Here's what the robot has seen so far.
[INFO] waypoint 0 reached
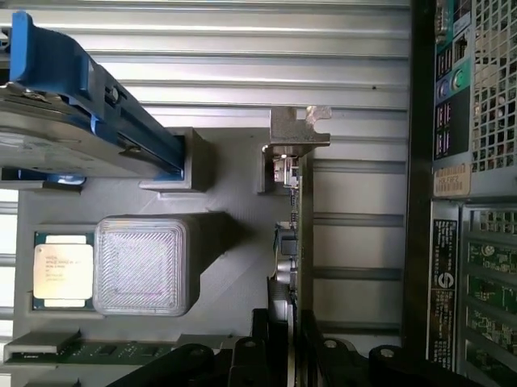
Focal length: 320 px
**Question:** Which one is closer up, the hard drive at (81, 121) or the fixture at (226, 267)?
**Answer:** The hard drive

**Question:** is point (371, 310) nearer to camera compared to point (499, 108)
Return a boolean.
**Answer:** False

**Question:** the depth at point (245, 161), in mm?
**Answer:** ~224mm

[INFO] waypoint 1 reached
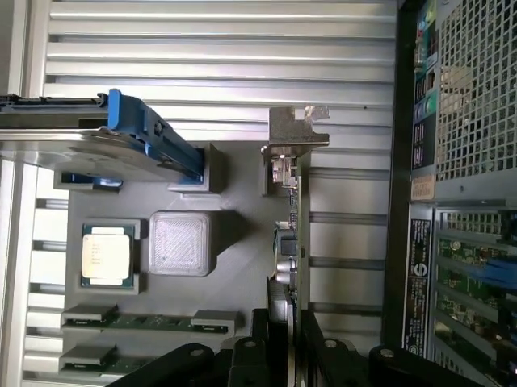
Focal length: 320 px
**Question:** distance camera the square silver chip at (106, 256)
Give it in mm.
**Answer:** ~256mm

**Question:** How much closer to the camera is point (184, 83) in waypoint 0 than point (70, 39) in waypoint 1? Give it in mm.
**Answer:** 57mm

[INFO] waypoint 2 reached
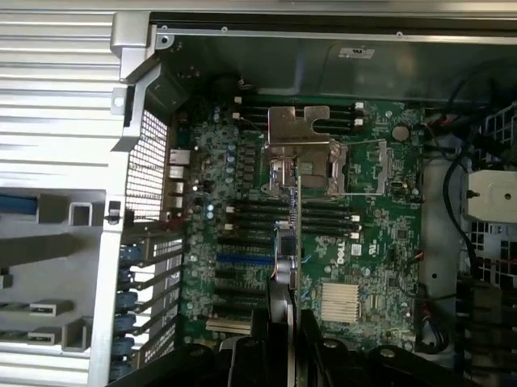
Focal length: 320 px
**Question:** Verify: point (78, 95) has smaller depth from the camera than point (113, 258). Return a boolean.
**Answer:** False

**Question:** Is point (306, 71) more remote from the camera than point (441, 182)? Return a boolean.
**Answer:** False

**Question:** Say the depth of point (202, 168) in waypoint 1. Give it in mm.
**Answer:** ~232mm

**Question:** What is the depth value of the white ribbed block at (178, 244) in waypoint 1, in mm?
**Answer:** ~128mm

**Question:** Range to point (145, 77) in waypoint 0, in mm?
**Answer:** ~234mm

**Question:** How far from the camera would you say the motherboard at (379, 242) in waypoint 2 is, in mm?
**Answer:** ~380mm

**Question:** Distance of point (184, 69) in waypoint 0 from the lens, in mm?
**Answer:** ~233mm

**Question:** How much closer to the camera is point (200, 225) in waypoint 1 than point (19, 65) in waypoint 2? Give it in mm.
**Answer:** 320mm

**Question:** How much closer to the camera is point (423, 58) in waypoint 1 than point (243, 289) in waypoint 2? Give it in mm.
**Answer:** 150mm

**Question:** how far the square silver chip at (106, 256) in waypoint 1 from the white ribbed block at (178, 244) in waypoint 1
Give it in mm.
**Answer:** ~159mm

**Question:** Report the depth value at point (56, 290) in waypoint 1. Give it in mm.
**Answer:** ~278mm

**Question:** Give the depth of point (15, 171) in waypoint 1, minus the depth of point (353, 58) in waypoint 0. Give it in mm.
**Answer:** 54mm

